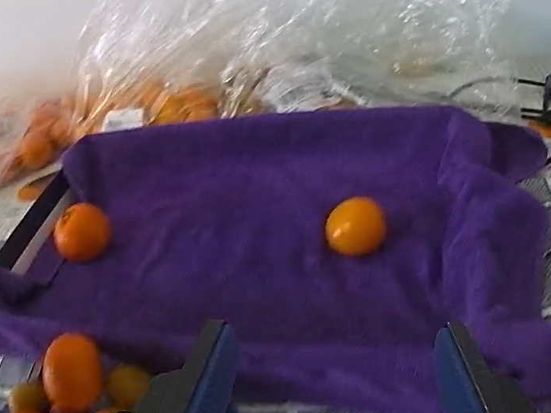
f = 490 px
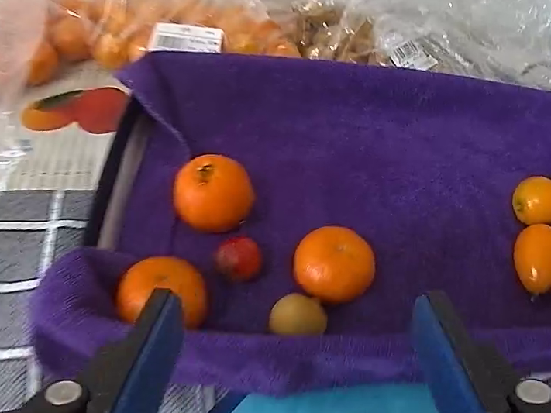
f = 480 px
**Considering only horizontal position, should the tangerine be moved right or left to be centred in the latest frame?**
right

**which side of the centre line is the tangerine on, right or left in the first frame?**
left

